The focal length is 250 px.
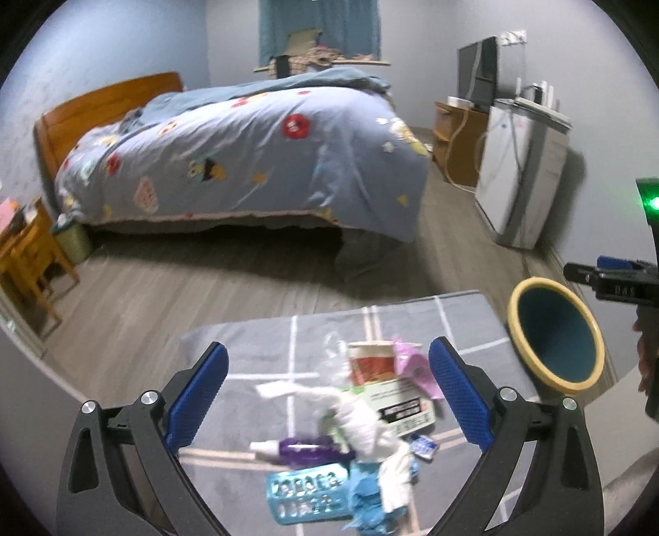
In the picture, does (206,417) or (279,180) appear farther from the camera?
(279,180)

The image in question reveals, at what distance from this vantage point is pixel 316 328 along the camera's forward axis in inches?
15.42

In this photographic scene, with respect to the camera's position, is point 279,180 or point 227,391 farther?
point 279,180

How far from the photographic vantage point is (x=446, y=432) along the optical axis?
25.7 centimetres

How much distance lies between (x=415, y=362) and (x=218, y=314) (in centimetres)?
61.9

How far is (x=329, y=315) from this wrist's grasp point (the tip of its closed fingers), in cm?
28.1

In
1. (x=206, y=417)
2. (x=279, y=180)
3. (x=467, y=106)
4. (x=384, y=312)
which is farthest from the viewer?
(x=467, y=106)

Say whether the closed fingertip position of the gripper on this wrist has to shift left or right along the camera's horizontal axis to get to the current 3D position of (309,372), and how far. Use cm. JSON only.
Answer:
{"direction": "left", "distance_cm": 2.8}

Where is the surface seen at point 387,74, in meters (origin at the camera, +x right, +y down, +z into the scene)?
(0.669, -2.294, 2.239)

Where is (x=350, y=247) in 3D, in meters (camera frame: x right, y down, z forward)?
(0.064, -0.076, 0.769)

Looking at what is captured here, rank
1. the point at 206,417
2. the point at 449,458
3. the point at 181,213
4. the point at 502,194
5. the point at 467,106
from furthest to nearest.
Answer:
the point at 467,106 > the point at 502,194 > the point at 181,213 > the point at 206,417 > the point at 449,458

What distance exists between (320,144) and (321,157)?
0.036 m

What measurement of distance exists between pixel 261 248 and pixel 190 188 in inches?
13.87

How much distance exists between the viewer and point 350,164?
590 millimetres

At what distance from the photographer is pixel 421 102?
238.0 cm

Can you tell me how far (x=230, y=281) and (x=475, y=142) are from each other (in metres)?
1.504

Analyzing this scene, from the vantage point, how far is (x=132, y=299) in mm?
746

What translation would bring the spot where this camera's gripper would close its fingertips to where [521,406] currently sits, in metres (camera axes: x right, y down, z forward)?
(0.061, 0.008, -0.076)

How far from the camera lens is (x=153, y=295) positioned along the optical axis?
0.764m

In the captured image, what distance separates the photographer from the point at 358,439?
204 millimetres

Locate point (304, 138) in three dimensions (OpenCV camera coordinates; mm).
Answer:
(-65, -347, 592)

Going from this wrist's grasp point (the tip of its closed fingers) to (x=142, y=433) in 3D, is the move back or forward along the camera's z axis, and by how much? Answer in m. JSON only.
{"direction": "back", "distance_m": 0.084}

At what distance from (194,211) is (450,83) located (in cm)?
305.1

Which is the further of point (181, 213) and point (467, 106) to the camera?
point (467, 106)

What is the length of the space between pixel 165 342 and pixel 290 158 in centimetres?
64.1

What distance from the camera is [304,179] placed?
644mm

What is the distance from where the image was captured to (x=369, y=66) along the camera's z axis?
2208 mm
